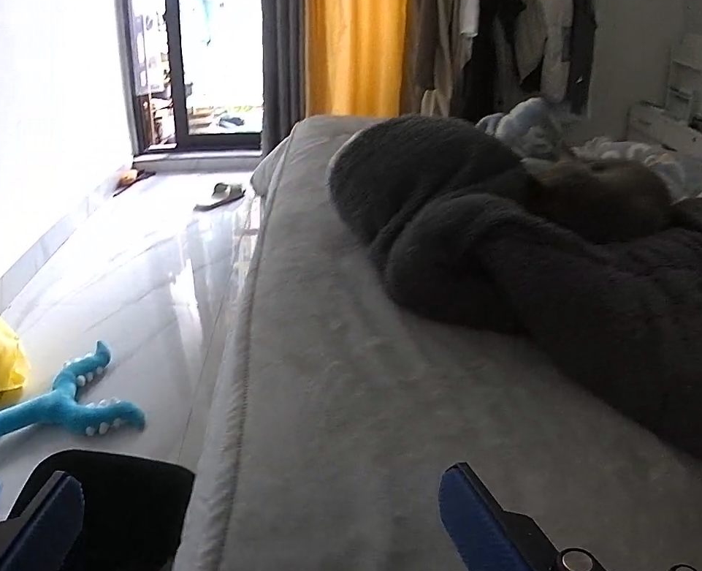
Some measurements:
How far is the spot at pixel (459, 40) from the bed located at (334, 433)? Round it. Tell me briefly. ~69 inches
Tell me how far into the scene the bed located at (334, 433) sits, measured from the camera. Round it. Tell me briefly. I'd say 12 inches.
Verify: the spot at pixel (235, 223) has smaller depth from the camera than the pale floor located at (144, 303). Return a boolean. false
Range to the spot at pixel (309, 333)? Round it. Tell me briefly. Roughly 15 inches from the viewpoint.
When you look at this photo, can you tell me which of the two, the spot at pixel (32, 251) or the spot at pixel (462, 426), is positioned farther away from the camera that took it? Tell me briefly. The spot at pixel (32, 251) is the more distant one.
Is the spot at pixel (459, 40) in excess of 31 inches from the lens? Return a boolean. true
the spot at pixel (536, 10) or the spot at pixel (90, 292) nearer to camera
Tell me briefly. The spot at pixel (90, 292) is closer to the camera.
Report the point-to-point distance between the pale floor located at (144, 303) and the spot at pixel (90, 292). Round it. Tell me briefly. Somewhere around 8 inches.
